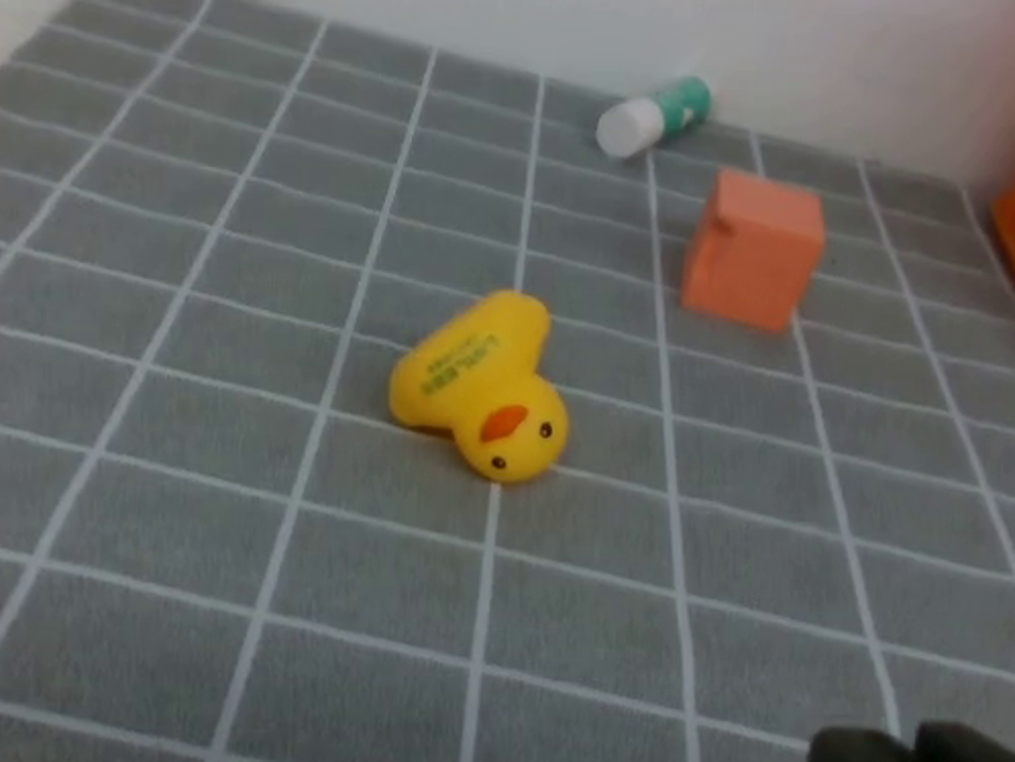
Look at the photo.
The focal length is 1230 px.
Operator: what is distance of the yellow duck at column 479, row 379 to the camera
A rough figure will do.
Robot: Approximately 0.30 metres.
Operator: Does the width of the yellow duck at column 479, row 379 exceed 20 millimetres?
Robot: yep
